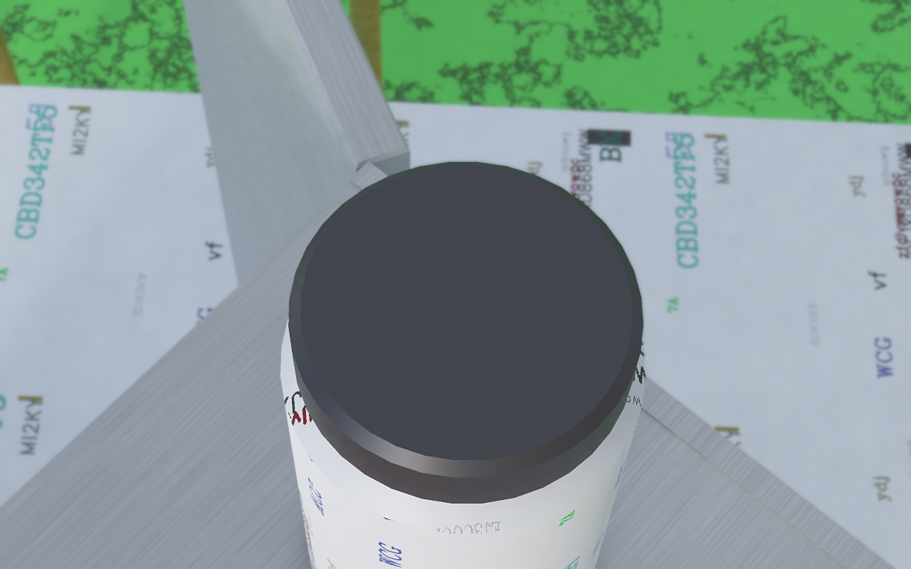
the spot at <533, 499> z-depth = 27.5 cm.
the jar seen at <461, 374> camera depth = 26.6 cm.
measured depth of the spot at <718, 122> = 115.0 cm.
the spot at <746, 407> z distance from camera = 105.2 cm.
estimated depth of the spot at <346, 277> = 27.3 cm.
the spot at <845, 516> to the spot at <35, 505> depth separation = 65.0 cm.
